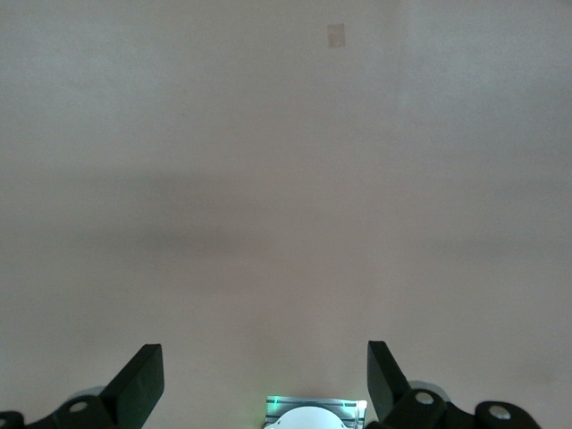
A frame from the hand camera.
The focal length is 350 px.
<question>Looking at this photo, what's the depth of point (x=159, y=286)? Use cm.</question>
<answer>60.7 centimetres</answer>
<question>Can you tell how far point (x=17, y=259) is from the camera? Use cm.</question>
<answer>60.3 centimetres</answer>
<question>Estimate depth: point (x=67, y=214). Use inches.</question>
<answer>22.6 inches</answer>
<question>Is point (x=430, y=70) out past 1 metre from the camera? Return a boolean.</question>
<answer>false</answer>
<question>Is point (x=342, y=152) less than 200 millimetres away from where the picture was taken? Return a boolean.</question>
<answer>false</answer>
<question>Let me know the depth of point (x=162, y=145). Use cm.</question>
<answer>53.6 centimetres</answer>
